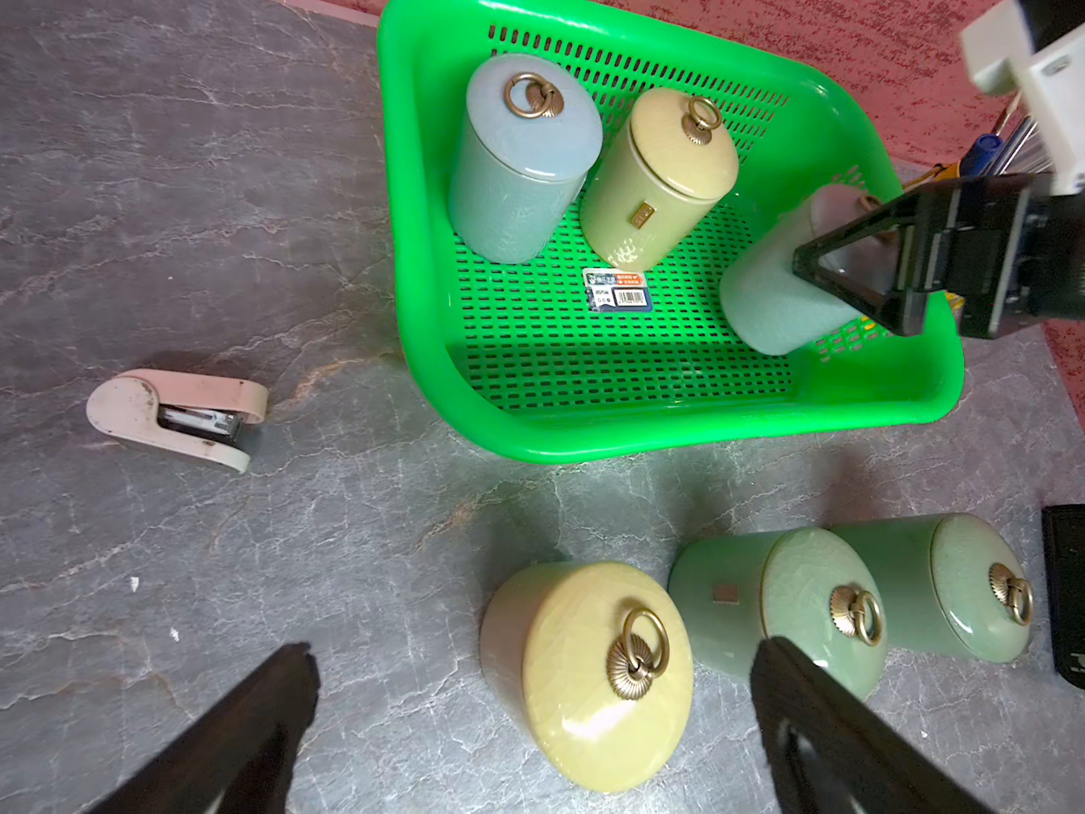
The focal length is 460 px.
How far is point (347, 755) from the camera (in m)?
0.220
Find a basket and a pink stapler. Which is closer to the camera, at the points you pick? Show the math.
Basket: pixel (559, 382), depth ≈ 31.2 cm
Pink stapler: pixel (184, 414), depth ≈ 22.0 cm
Depths: 22.0 < 31.2
Closer: pink stapler
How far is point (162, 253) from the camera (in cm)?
25.7
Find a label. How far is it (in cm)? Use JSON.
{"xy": [618, 289], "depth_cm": 35.1}
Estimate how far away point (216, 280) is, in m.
0.262
